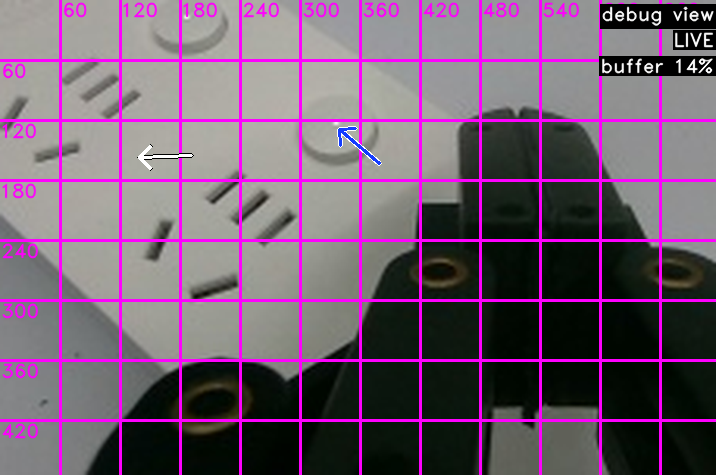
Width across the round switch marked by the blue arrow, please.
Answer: 14 mm
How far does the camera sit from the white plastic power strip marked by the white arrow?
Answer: 122 mm
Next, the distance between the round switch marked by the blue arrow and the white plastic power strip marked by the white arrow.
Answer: 36 mm
